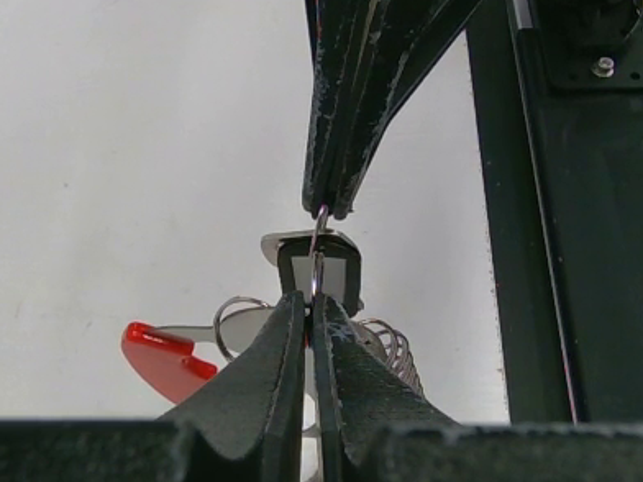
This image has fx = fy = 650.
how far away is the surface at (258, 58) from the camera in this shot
The camera is 447 millimetres from the surface at (258, 58).

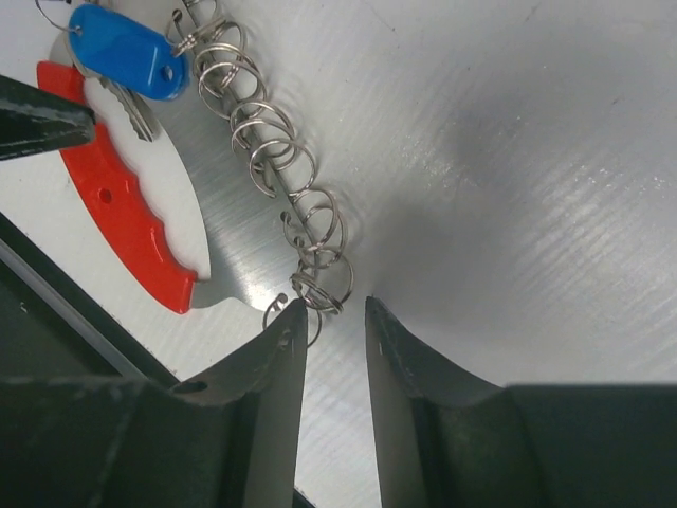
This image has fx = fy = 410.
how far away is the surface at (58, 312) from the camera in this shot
The camera is 215 millimetres from the surface at (58, 312).

